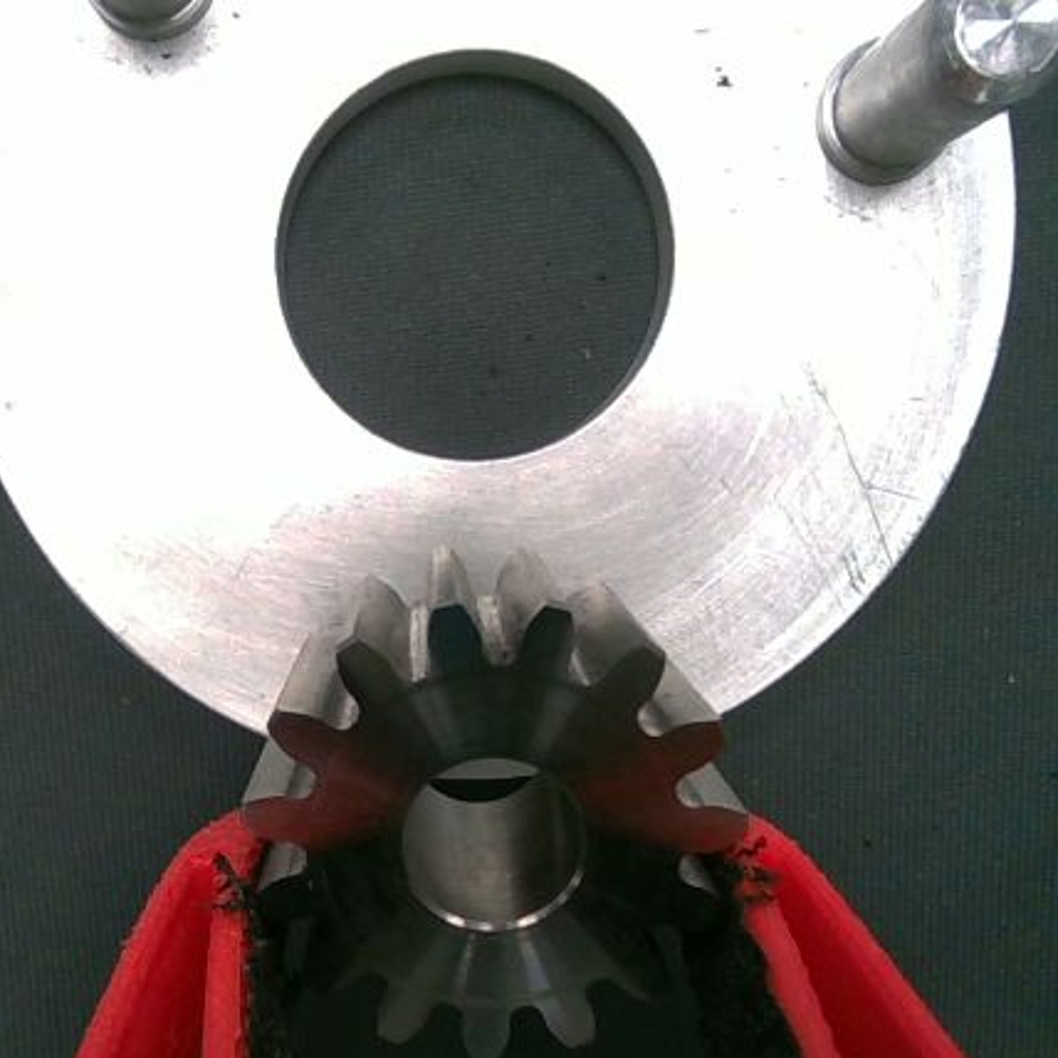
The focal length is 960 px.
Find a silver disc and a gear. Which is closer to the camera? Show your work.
Silver disc: at (770, 463), depth ~ 12.6 cm
Gear: at (500, 891), depth ~ 8.6 cm
Depths: 8.6 < 12.6
Closer: gear
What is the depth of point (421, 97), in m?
0.13
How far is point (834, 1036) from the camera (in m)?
0.07
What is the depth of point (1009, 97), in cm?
9.8
